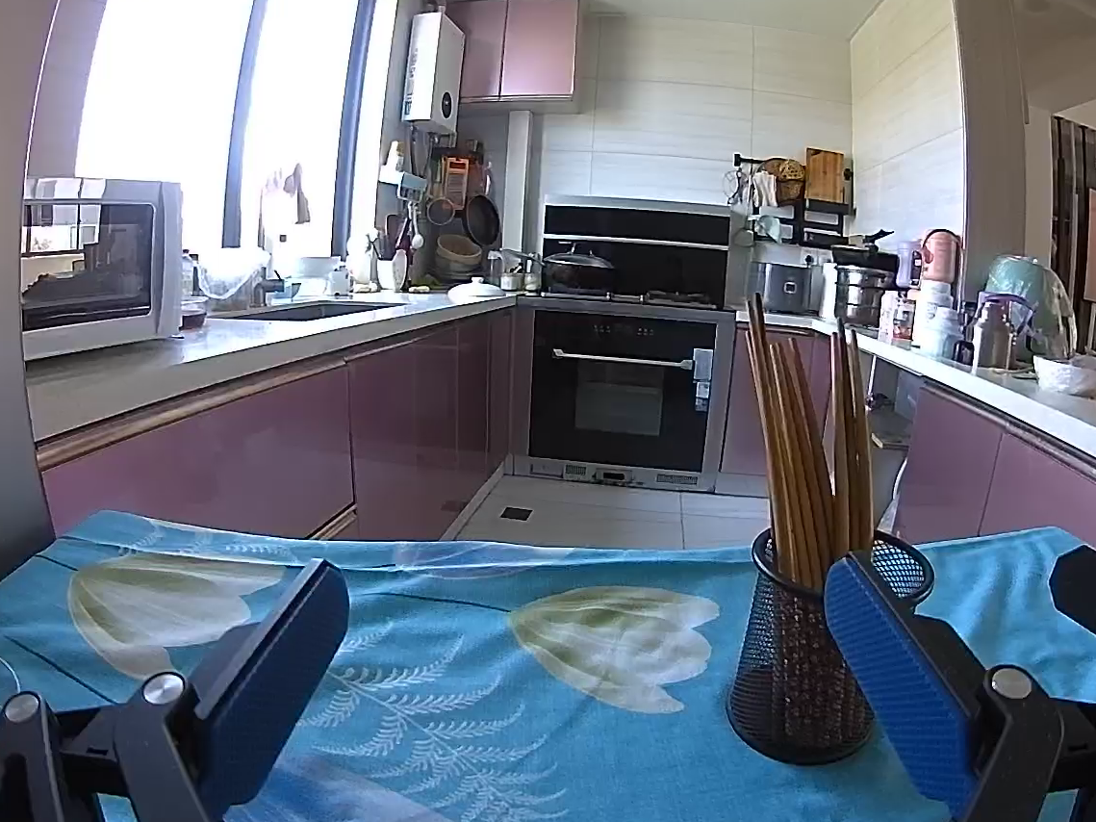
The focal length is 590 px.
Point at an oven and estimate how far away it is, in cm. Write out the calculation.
Location: (625, 390)
Endpoints: (518, 385), (727, 402)
Size in the image = √((727 − 518)² + (402 − 385)²) = 210 px
Physical size ≈ 88.8 cm
Distance from the camera = focal length × physical size / size in the image = 590 × 88.8 / 210 = 249.5 cm
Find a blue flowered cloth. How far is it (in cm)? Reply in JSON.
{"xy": [513, 807], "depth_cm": 20.7}
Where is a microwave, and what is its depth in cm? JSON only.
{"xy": [96, 242], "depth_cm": 60.4}
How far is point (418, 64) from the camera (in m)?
2.266
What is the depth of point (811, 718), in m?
0.232
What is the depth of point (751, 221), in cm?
276.0
